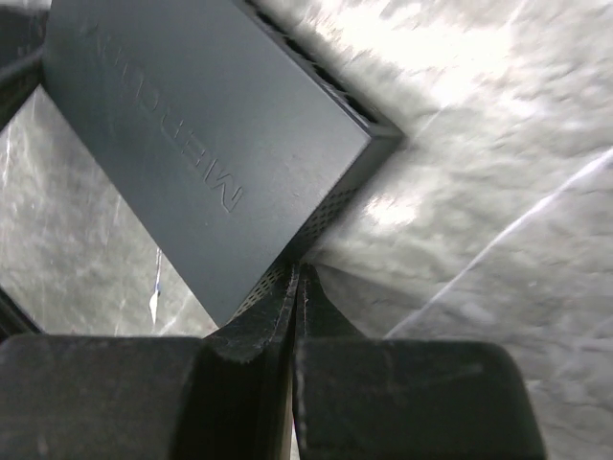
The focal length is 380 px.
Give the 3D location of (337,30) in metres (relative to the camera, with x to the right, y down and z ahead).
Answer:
(0.008, -0.066, 0.124)

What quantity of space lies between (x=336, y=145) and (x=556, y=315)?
80 mm

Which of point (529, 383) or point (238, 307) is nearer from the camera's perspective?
point (529, 383)

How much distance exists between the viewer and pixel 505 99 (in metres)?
0.103

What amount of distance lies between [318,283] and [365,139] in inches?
1.87

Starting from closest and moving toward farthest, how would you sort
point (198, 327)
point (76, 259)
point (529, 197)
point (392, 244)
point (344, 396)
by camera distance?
point (344, 396) < point (529, 197) < point (392, 244) < point (198, 327) < point (76, 259)

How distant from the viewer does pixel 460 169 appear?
11.3 centimetres

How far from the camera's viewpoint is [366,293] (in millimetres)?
140

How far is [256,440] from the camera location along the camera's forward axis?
0.062 m

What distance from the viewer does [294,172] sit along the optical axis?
4.68 inches

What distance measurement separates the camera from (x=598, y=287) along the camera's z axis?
3.95 inches

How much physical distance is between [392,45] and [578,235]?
0.077 m

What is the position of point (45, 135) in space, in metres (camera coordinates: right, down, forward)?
(-0.179, -0.061, 0.248)

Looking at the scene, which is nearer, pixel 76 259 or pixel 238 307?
pixel 238 307

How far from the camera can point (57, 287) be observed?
290 millimetres

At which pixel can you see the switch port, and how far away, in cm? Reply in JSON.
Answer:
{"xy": [316, 78], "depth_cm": 11.1}

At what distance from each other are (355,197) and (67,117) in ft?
0.490

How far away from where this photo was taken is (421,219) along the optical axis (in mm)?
123
